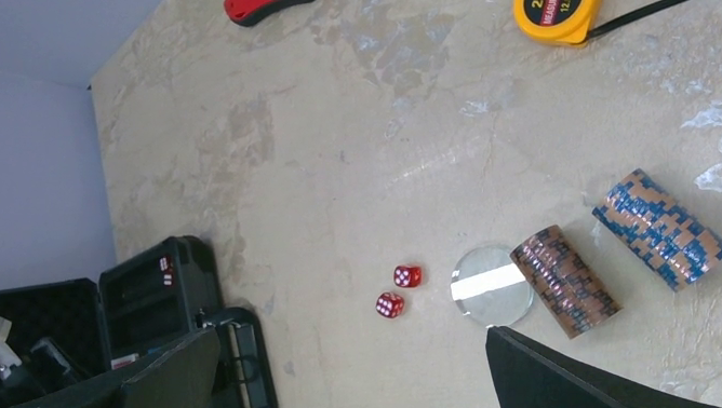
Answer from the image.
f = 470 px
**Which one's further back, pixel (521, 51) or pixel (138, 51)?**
pixel (138, 51)

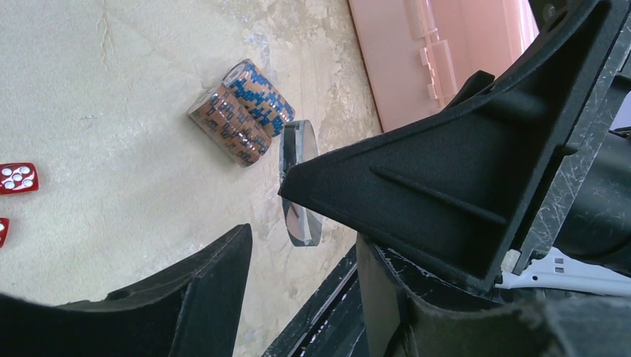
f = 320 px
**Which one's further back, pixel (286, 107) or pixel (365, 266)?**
pixel (286, 107)

